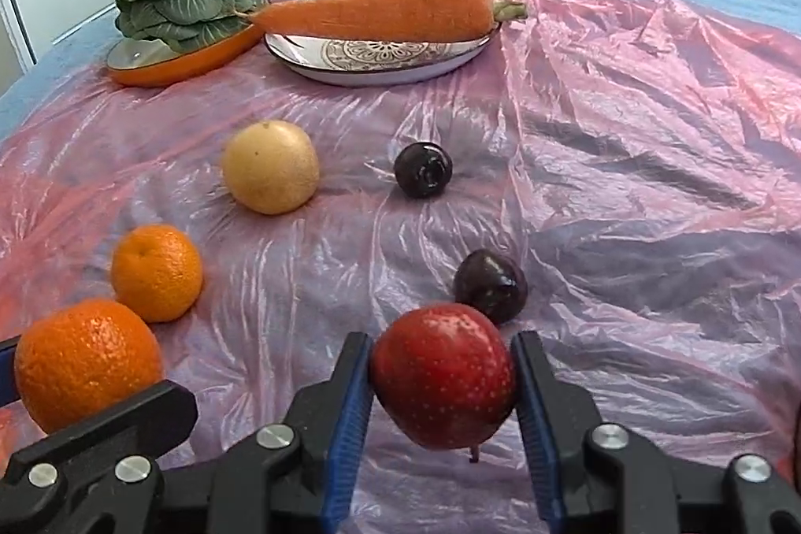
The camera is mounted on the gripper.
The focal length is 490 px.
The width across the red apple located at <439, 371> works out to 33mm.
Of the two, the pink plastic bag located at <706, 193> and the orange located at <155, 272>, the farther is the pink plastic bag.
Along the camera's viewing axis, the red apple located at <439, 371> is 97mm out.
